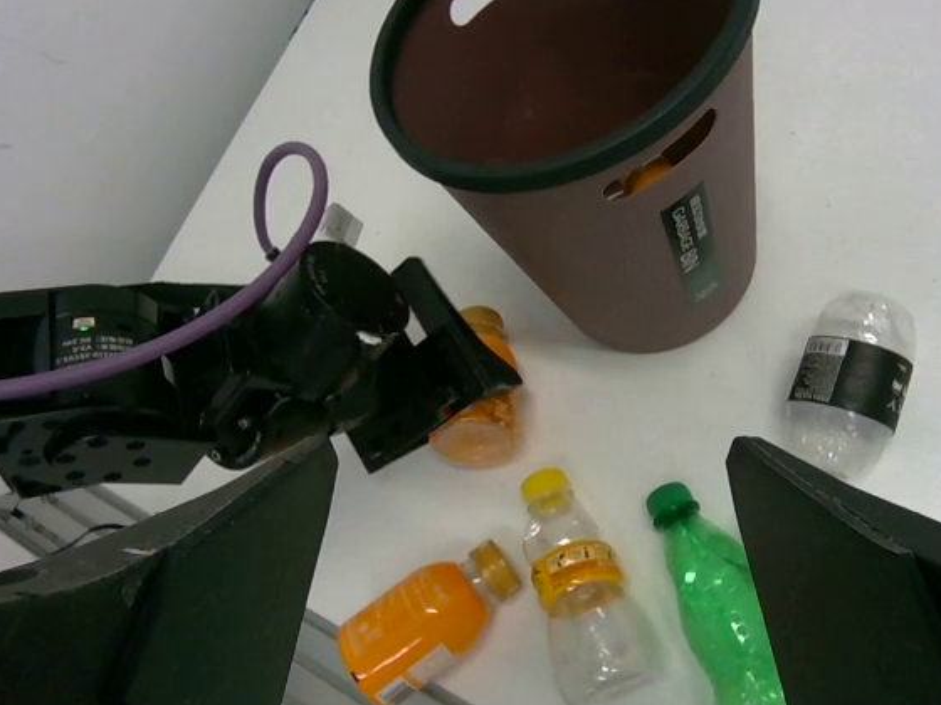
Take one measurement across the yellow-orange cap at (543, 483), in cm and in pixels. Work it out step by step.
Actual size ≈ 3.2 cm
Opposite edges: (521, 492), (565, 475)
Size in pixels = √((565 − 521)² + (492 − 475)²) = 47 px
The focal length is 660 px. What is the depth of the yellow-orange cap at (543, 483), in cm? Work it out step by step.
Depth = focal length × actual size / size in pixels = 660 × 3.2 / 47 = 44.9 cm
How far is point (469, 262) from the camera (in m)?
0.582
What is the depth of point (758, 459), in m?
0.129
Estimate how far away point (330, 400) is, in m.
0.325
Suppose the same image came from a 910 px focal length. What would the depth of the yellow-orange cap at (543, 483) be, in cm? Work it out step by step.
Depth = focal length × actual size / size in pixels = 910 × 3.2 / 47 = 62.0 cm
